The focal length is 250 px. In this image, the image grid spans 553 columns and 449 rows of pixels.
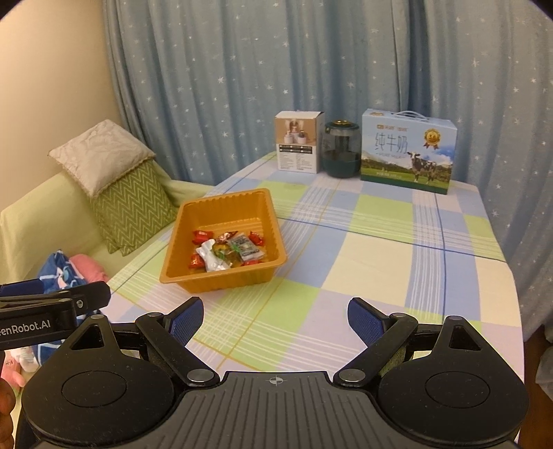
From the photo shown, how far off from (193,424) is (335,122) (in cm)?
79.1

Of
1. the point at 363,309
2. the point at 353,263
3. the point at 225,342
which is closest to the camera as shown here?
the point at 363,309

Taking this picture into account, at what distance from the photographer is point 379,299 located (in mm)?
400

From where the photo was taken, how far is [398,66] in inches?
23.79

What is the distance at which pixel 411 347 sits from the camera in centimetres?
8.0

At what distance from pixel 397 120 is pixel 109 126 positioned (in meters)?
1.357

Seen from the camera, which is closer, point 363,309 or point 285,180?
point 363,309

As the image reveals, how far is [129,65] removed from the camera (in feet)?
3.446

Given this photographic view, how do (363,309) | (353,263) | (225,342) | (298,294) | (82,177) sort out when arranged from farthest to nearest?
(82,177), (353,263), (298,294), (225,342), (363,309)

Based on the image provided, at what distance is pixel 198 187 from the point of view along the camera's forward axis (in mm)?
1248

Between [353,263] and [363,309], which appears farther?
[353,263]

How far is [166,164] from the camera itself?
142.5 cm

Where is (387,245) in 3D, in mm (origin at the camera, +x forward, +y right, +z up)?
(502, 232, -12)

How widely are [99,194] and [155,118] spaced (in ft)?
1.848

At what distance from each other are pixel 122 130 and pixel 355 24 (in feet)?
3.961

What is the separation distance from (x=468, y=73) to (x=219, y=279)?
93.9cm

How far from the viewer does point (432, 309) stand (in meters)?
0.362

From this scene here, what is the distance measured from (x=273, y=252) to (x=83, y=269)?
2.876ft

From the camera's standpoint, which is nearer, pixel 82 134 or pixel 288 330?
pixel 288 330

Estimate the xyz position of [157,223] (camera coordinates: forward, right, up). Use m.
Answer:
(1.222, -0.600, 0.082)

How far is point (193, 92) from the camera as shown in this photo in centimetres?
109.5

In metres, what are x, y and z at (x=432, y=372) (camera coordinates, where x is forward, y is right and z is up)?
(0.052, 0.041, -0.035)

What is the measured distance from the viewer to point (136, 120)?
126.2cm
